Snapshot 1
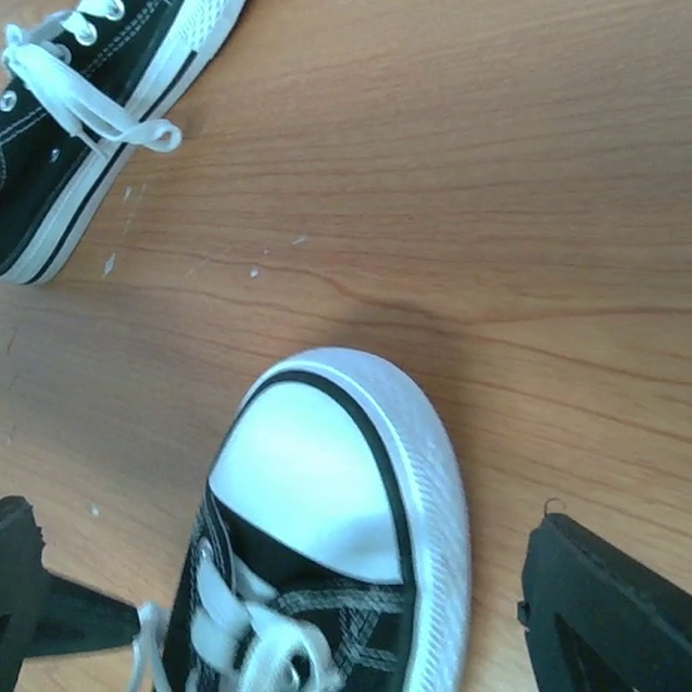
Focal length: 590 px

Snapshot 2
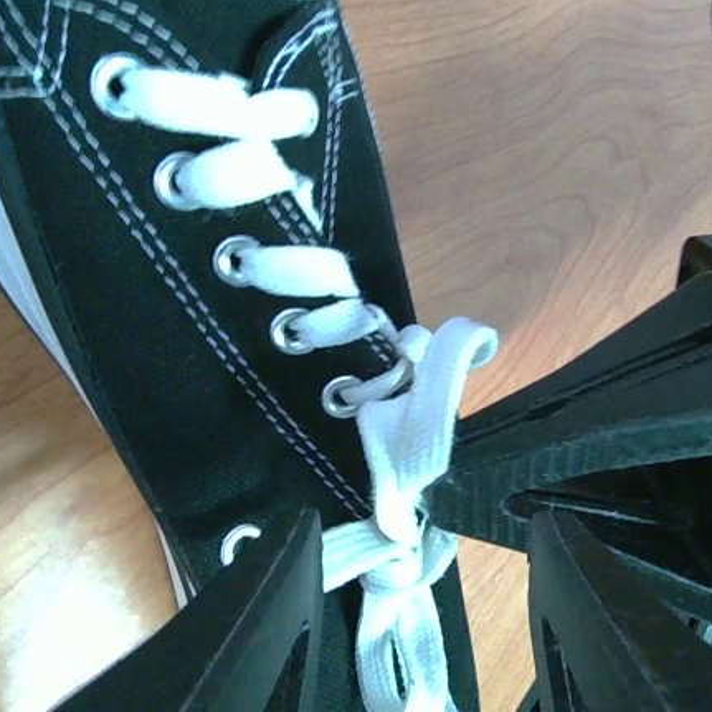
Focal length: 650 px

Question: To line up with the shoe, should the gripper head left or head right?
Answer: left

